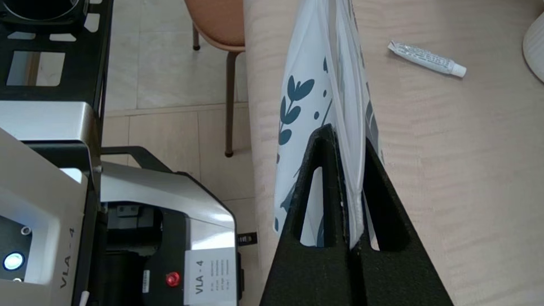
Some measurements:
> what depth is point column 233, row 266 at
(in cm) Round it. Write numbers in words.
seventy-five centimetres
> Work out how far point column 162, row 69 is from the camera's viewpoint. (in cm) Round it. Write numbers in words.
one hundred twenty-seven centimetres
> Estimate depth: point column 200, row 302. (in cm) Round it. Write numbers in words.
seventy-two centimetres
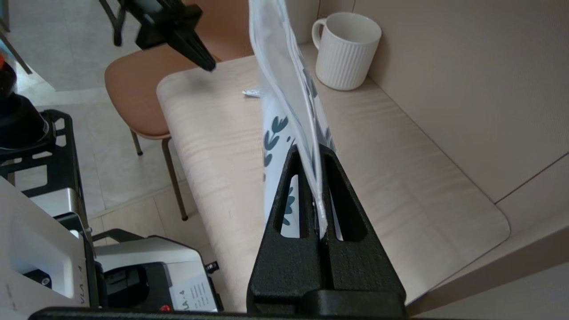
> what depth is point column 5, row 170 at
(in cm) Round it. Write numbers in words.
fifty-three centimetres
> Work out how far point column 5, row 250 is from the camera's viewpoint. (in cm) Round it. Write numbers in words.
twenty-eight centimetres
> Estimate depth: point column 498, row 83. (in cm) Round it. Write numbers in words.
thirty-four centimetres
